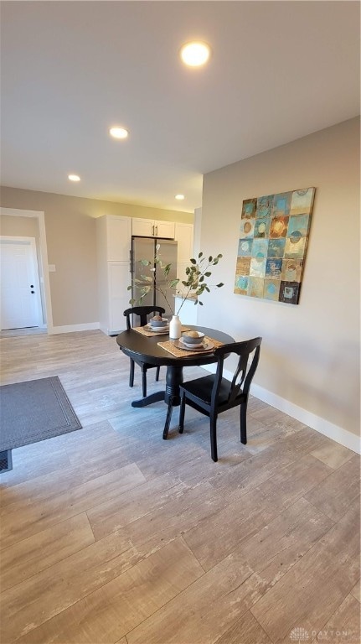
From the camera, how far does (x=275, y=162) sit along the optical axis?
246 centimetres

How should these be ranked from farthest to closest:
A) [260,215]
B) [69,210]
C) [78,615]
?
1. [69,210]
2. [260,215]
3. [78,615]

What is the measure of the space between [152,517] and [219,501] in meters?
0.41

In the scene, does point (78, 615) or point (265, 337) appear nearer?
point (78, 615)

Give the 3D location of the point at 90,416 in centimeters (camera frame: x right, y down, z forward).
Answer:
(-84, 87, 245)

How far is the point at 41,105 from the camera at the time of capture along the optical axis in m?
1.88

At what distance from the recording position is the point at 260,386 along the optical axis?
2.87 metres

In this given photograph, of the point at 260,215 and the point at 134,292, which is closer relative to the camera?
the point at 260,215

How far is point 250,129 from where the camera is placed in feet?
7.04

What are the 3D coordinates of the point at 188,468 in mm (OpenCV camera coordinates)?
(53, 1027, 1860)

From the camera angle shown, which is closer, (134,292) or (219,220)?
(219,220)

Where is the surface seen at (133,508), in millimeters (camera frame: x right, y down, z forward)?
(-276, 1096, 1557)

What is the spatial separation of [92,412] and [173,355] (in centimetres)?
116

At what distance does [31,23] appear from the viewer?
1.23 m

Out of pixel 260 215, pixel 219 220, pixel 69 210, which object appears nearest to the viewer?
pixel 260 215

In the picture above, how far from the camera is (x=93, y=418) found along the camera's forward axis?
2422mm

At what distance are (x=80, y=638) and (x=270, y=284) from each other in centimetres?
254

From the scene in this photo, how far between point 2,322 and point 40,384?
10.7 feet

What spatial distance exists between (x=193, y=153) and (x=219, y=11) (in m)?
1.55

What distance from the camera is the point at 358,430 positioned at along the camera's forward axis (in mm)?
2092

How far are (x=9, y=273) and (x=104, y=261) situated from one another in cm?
221

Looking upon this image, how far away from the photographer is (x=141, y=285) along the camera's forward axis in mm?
4797

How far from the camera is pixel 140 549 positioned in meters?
1.34
